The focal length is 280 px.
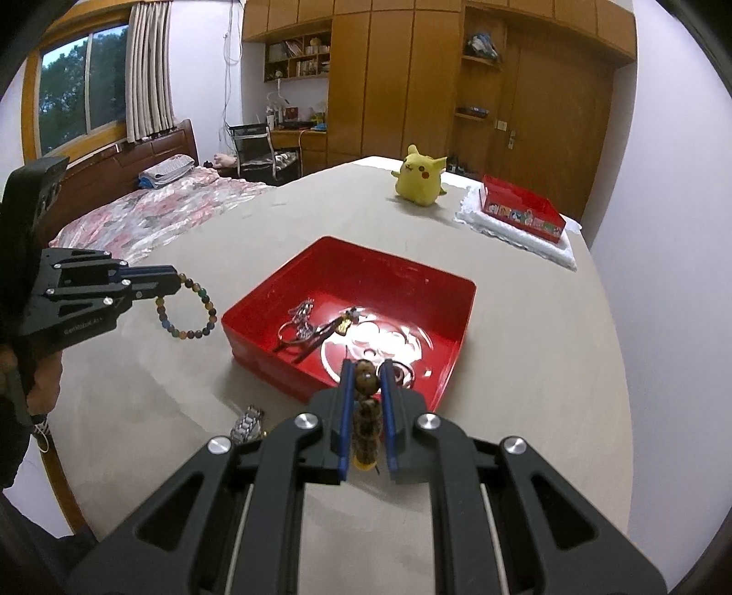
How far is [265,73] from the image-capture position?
7.951 feet

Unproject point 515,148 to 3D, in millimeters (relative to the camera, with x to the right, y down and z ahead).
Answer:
(1365, -1398, 2058)

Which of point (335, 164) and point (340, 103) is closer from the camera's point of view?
point (340, 103)

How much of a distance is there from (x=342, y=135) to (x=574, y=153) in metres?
2.15

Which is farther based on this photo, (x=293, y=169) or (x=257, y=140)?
(x=293, y=169)

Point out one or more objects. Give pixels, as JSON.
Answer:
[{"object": "multicoloured bead bracelet", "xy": [187, 311]}]

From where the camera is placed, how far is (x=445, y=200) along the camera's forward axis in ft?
2.64

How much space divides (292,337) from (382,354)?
121 mm

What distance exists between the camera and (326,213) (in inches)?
26.08

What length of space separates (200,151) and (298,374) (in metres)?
3.08

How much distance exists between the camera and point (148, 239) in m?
1.23

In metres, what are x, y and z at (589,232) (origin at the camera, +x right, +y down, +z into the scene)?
(1.897, -0.582, 1.793)

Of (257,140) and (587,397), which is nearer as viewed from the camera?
(587,397)

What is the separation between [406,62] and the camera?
1.55 meters

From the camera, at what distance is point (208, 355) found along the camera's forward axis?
0.33 metres

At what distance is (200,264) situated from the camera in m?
0.48

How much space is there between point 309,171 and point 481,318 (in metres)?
2.64

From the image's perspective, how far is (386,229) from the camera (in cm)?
61.6
